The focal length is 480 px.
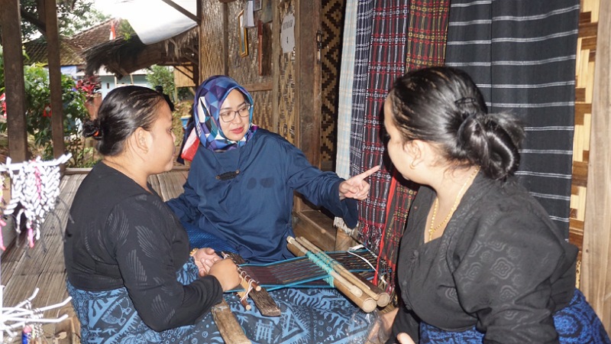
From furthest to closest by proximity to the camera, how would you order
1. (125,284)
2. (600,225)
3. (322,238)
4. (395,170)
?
(322,238) → (395,170) → (600,225) → (125,284)

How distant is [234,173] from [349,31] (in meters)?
1.22

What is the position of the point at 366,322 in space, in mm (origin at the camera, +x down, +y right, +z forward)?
(599, 244, 1920)

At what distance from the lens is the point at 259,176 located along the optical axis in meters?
2.61

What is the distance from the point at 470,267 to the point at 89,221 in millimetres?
1125

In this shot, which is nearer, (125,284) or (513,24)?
(125,284)

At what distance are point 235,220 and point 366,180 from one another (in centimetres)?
79

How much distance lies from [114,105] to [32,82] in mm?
8671

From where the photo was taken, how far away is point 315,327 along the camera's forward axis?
1.94 meters

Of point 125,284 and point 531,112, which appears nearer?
point 125,284

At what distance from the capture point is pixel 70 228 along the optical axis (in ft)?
4.65

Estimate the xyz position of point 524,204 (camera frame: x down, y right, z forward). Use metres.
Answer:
(0.08, 0.57, 1.25)

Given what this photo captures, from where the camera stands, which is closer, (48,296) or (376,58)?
(376,58)

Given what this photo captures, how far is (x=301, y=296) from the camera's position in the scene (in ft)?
7.04

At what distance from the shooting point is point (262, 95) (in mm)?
5883

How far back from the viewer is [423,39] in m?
2.29

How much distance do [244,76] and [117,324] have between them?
5486 mm

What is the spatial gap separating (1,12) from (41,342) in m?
6.52

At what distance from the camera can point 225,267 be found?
1870 millimetres

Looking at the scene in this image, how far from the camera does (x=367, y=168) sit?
2.77 meters

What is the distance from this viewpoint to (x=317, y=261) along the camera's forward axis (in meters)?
2.15

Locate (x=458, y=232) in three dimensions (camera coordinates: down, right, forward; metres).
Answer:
(0.16, 0.41, 1.30)

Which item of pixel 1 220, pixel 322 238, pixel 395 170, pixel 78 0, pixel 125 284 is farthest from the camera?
pixel 78 0
